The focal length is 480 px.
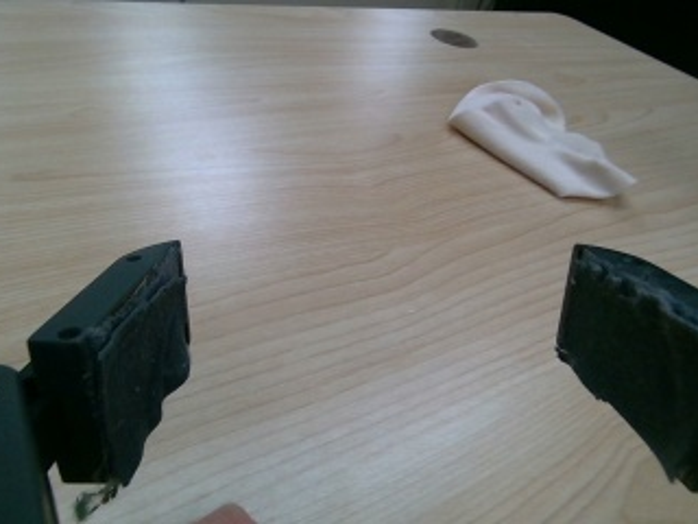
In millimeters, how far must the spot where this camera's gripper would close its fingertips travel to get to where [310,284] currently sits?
86

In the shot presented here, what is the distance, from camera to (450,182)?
0.910ft

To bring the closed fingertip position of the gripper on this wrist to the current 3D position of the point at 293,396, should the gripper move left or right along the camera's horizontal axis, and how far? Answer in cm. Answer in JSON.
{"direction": "left", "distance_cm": 2.3}

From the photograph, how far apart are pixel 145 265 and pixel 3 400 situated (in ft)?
0.104

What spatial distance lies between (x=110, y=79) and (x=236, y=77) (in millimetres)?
81

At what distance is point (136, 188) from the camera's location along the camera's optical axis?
0.720ft

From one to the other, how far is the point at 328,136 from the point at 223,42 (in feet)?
0.481

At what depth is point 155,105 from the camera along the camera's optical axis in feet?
0.907

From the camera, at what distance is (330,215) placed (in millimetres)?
233

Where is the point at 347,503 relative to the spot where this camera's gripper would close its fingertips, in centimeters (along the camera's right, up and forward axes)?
(-0.5, -6.3, 2.4)

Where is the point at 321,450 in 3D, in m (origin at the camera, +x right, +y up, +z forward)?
(-0.009, -0.059, 0.148)

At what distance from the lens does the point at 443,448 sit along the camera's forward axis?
157 mm

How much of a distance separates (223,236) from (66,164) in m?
0.090

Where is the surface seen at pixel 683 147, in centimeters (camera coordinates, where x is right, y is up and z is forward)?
(26.2, 9.0, 38.1)

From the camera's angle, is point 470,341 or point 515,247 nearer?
point 470,341

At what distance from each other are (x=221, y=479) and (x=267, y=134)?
0.652ft

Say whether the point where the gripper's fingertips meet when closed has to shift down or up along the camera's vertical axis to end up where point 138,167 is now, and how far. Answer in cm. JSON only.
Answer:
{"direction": "up", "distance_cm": 5.5}

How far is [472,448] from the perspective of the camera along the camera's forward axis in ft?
0.521

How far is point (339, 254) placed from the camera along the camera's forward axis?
0.702 ft

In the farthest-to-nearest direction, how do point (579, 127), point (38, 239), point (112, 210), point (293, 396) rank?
point (579, 127), point (112, 210), point (38, 239), point (293, 396)

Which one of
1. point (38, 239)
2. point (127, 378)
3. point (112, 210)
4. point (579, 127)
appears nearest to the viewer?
point (127, 378)

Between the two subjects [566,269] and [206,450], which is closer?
[206,450]

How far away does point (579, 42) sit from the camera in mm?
554

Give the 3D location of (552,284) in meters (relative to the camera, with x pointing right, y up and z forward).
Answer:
(0.096, -0.011, 0.228)

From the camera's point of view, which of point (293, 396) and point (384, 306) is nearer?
point (293, 396)

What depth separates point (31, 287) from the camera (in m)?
0.169
